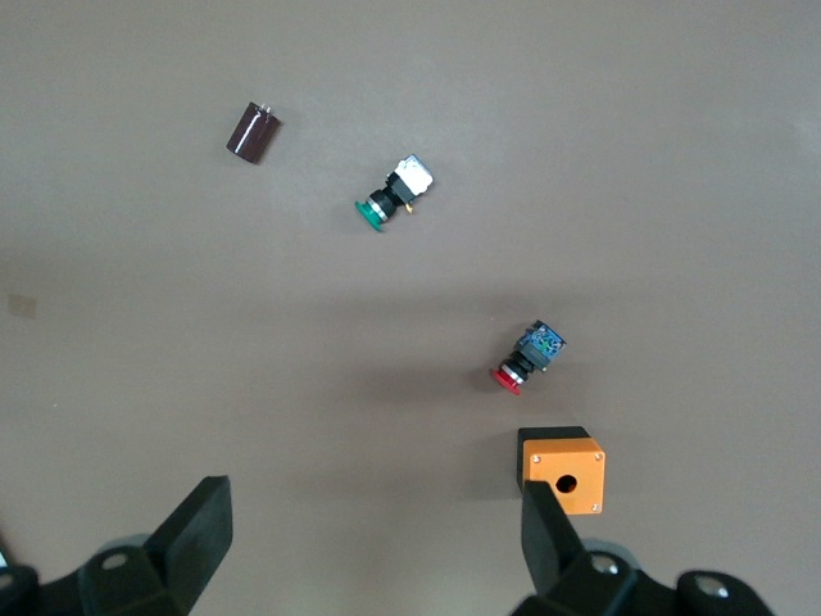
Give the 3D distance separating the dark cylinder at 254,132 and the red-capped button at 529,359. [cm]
35.7
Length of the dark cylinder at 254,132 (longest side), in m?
0.053
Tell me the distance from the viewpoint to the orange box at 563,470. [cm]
50.6
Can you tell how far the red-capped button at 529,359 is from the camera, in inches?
20.5
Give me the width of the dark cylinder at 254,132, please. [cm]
3.4
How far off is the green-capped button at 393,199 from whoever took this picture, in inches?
19.3
